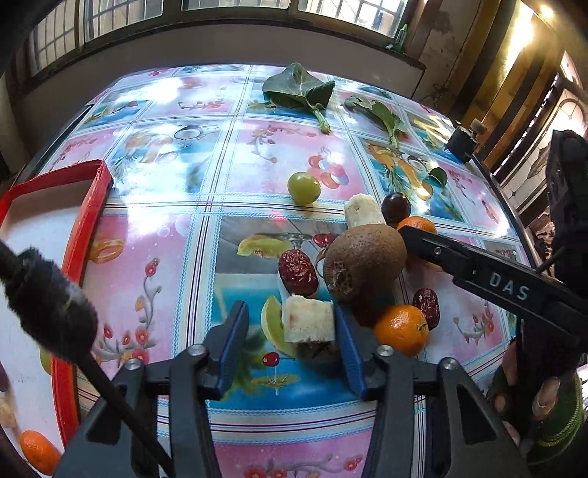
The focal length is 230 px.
Prompt: The point at (370, 63) vs the flowery plastic tablecloth at (154, 257): is the first one farther from the camera?
Response: yes

Prompt: What's the depth of the point at (467, 353) in this frame?
Response: 13.1 cm

Prompt: The flowery plastic tablecloth at (154, 257) and the point at (271, 307): distance?
Response: 8.4 cm

Prompt: Tell me the distance between the camera and the point at (232, 164).
Response: 18.6 cm

Prompt: quick check: the point at (171, 334) or the point at (261, 167) closer to cam?
Response: the point at (171, 334)

